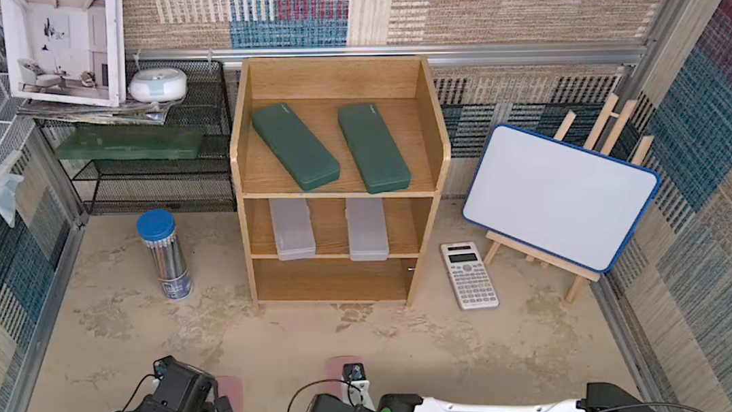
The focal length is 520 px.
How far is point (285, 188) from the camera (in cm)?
81.5
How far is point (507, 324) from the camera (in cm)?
103.0
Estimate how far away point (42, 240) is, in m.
1.130
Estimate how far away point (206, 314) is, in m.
1.048
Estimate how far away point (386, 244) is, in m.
0.905
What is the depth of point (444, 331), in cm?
101.8
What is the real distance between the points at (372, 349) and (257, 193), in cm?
39.6
